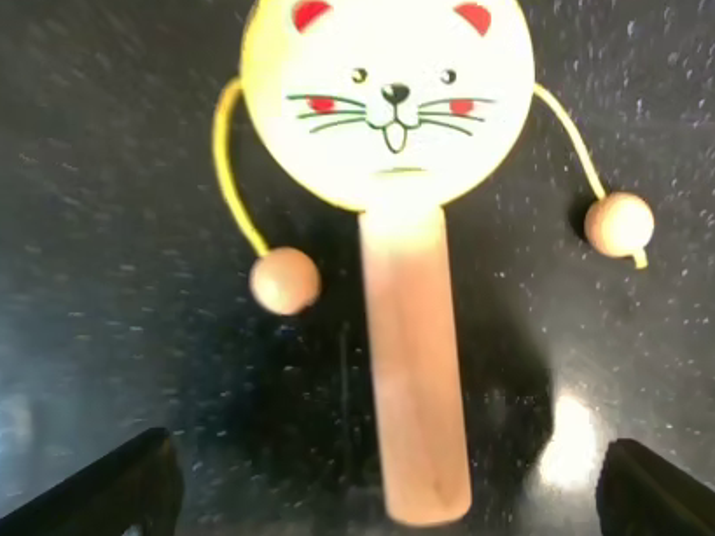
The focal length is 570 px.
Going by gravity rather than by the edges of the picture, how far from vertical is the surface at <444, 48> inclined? About 75 deg
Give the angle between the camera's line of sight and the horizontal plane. About 88 deg
